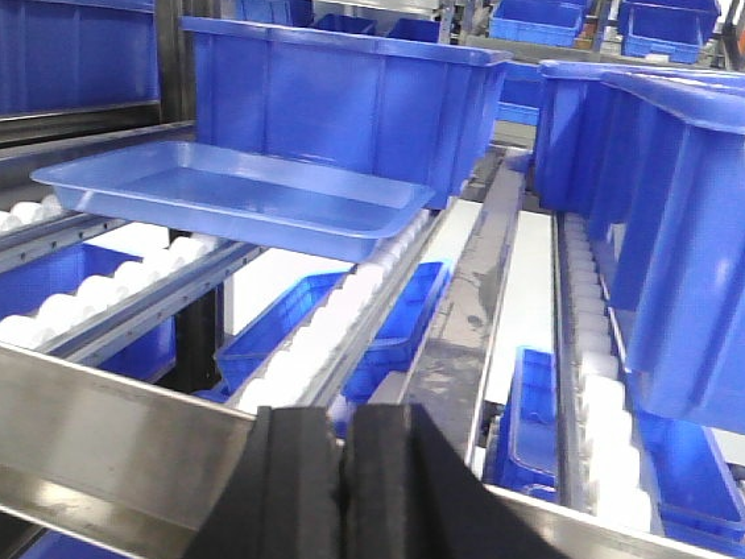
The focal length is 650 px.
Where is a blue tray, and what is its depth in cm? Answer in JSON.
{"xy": [231, 195], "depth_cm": 65.5}
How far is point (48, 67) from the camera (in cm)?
84.4
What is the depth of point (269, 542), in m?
0.078
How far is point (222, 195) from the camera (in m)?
0.650
